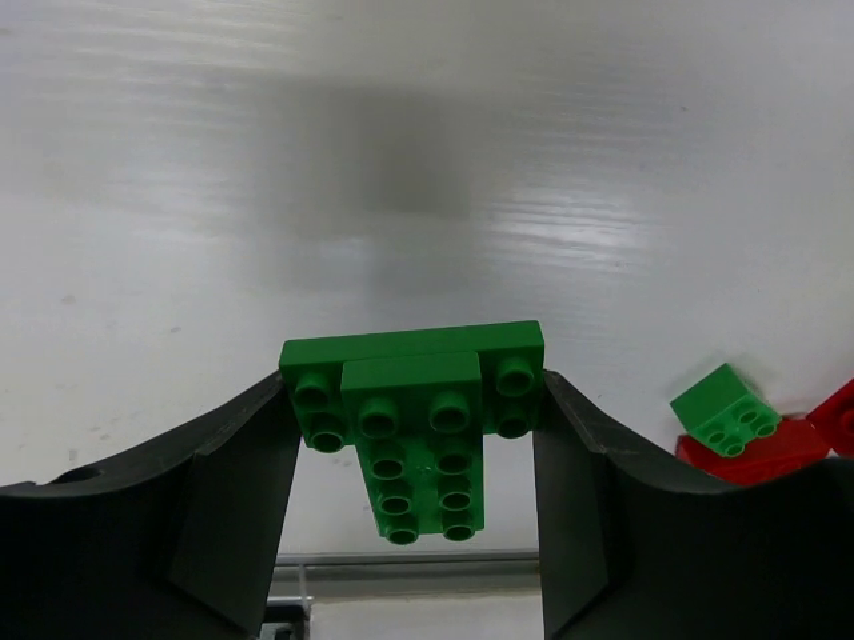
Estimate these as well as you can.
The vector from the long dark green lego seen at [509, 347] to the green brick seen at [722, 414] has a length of 0.16 metres.
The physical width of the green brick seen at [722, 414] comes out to 0.04 metres.
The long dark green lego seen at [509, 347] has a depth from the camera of 0.12 metres.
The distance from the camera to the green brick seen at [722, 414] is 0.23 metres.
